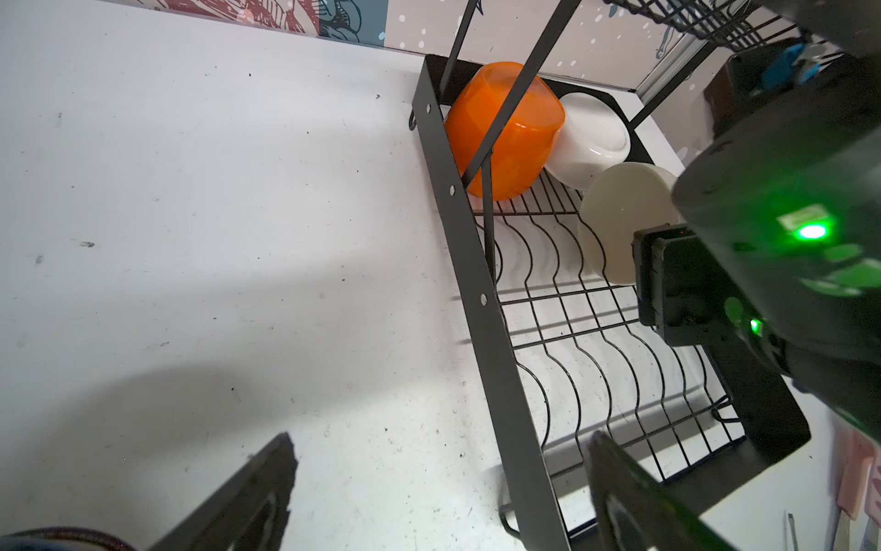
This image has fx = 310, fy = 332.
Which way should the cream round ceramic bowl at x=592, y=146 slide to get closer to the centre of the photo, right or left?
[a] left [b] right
[a]
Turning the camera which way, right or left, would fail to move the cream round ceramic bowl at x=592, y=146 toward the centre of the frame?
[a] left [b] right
[a]
